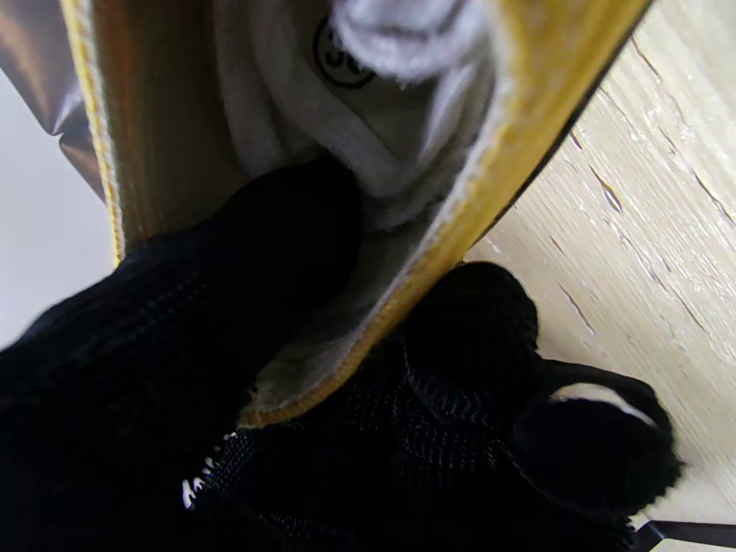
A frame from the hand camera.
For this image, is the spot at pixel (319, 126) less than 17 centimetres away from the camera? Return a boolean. True
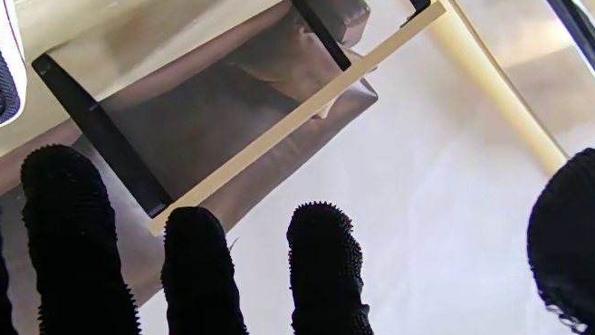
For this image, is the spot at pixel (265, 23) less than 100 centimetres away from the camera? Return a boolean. True
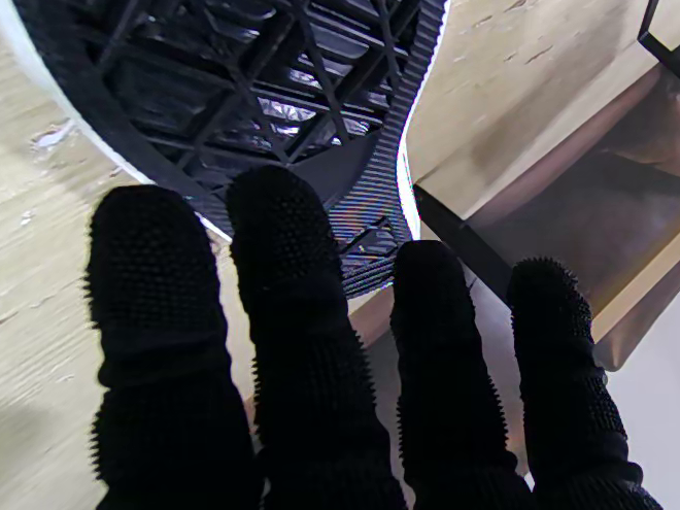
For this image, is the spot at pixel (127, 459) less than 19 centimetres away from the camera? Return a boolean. True
